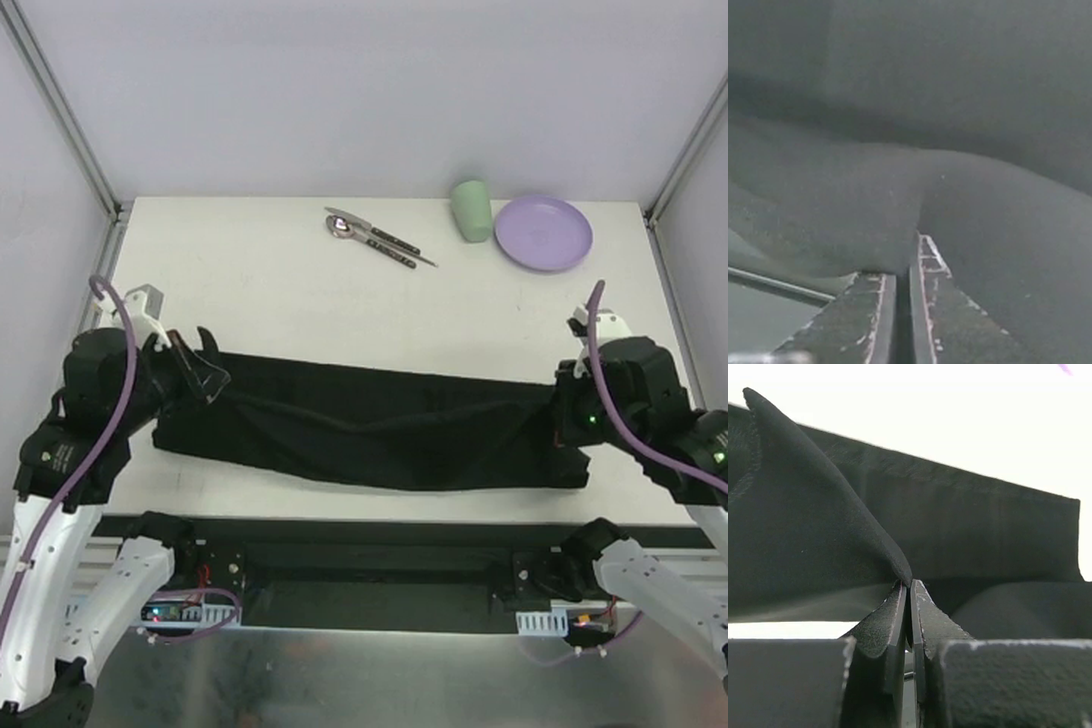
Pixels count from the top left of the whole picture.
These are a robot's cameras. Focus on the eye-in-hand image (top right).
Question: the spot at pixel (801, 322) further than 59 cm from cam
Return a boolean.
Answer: false

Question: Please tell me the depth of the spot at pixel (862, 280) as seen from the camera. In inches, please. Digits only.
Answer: 4.3

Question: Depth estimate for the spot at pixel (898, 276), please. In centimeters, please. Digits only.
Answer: 11.2

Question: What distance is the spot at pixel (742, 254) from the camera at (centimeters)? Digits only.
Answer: 40.5

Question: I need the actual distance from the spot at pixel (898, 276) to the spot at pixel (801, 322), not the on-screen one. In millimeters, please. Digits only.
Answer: 304

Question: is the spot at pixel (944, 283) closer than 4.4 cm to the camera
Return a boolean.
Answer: false

